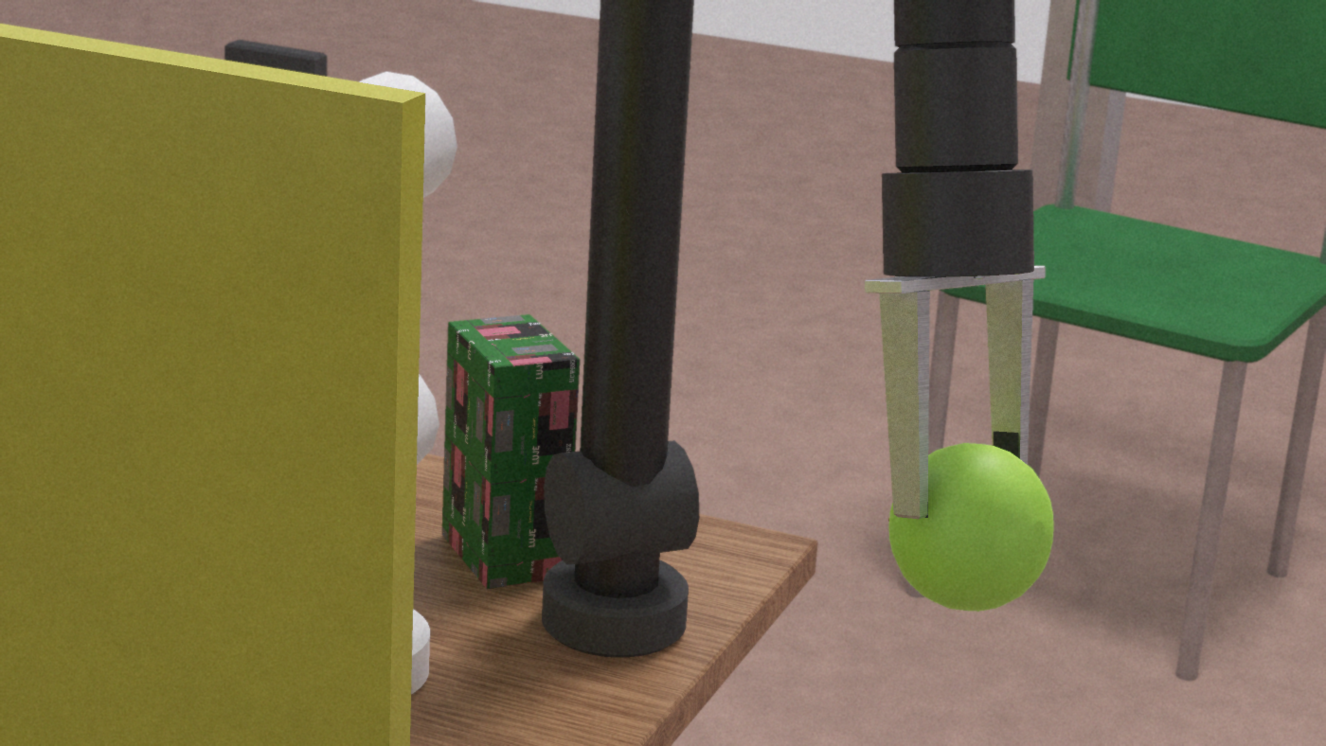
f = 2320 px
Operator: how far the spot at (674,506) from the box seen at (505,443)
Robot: It comes to 0.13 m.
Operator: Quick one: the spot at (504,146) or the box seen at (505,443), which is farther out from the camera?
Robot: Looks like the spot at (504,146).
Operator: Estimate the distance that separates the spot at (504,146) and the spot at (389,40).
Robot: They're about 1.03 m apart.
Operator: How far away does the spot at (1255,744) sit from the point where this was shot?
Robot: Looks like 2.80 m.
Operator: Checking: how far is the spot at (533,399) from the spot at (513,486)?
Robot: About 0.06 m apart.
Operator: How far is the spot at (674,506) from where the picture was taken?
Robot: It's 1.49 m away.
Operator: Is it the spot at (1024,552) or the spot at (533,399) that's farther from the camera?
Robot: I'd go with the spot at (533,399).
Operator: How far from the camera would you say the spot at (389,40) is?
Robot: About 6.02 m from the camera.
